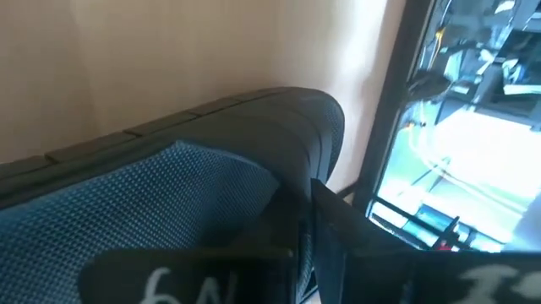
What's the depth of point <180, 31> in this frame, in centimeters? 11.8 cm
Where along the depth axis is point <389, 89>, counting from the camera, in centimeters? 26.8 cm
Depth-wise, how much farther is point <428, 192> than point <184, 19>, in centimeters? 307.5 cm
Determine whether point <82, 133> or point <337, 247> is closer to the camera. point <337, 247>
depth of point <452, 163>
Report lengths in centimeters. 314.6 cm
